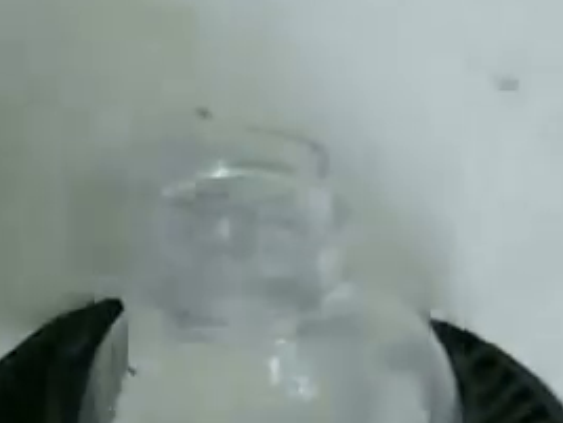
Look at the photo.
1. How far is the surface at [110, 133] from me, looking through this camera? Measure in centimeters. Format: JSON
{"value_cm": 11.6}
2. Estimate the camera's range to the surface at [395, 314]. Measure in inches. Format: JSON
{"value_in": 4.9}
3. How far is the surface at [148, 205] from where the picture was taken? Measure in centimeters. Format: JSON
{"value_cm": 12.0}
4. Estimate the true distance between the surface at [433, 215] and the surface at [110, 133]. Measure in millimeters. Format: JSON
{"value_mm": 42}
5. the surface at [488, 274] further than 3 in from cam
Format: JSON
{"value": true}
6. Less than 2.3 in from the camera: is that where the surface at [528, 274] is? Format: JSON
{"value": false}
